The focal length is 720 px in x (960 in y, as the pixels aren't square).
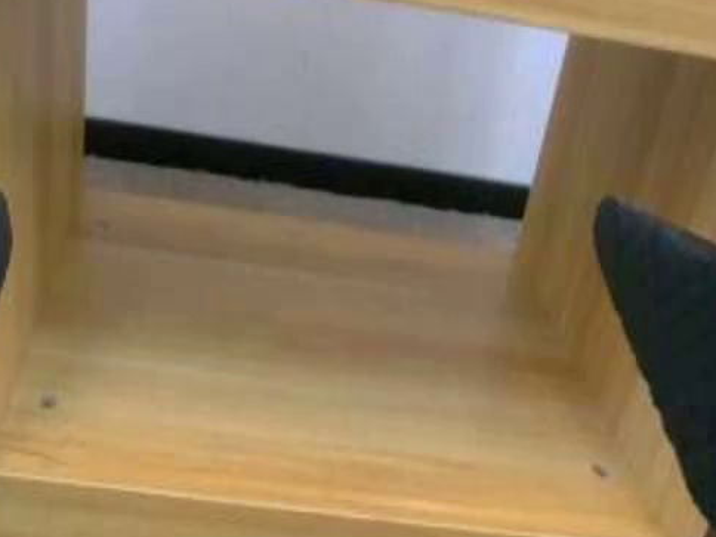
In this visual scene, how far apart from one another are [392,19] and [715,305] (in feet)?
3.451

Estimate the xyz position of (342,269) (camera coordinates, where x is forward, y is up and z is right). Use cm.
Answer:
(84.5, -0.1, -2.1)

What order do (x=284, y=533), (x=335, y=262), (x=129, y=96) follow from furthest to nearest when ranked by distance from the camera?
(x=129, y=96) → (x=335, y=262) → (x=284, y=533)

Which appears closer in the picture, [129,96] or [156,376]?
[156,376]

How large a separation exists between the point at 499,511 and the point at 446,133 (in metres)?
0.650

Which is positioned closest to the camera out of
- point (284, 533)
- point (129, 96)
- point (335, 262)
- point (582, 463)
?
point (284, 533)

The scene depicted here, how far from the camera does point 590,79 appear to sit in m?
0.822

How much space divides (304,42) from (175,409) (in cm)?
60.8

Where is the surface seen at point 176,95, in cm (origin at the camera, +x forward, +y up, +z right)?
(109.9, 20.4, -28.7)

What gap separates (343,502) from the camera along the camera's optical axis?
0.594m

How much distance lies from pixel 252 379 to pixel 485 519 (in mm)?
222

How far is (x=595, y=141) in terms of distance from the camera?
2.629 feet

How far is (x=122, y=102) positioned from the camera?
1087 millimetres

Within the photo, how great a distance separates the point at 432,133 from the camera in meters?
1.197

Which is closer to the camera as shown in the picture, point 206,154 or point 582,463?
point 582,463

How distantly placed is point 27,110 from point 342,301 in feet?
1.230

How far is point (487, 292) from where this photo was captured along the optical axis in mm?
885

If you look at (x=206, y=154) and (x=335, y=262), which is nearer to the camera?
(x=335, y=262)

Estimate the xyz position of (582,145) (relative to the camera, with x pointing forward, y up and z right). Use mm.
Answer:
(830, 102, 240)

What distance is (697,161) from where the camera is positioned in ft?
2.115

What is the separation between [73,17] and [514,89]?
0.728m

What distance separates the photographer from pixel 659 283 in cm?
11.5

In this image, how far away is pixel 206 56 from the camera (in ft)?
3.564
